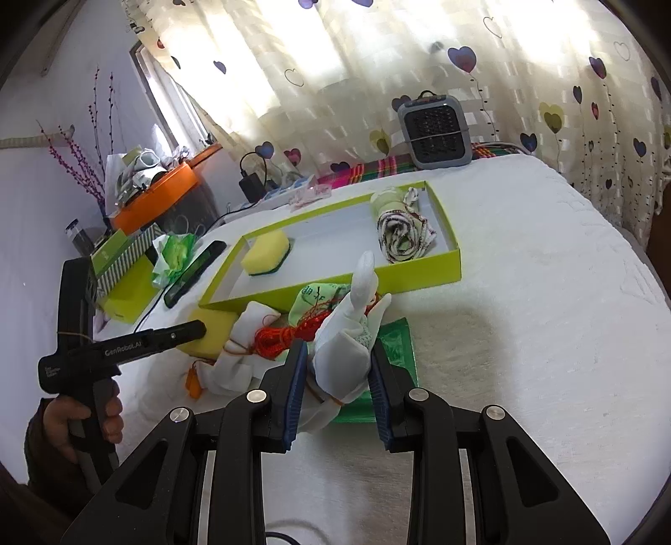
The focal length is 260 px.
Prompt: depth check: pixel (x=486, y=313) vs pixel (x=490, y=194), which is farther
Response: Pixel (x=490, y=194)

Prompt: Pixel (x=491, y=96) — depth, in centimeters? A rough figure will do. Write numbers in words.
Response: Thirty-seven centimetres

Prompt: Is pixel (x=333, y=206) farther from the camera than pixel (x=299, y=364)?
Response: Yep

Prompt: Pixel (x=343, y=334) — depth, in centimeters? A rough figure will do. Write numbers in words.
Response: Ten centimetres

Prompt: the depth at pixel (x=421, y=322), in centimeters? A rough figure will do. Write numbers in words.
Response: Nineteen centimetres

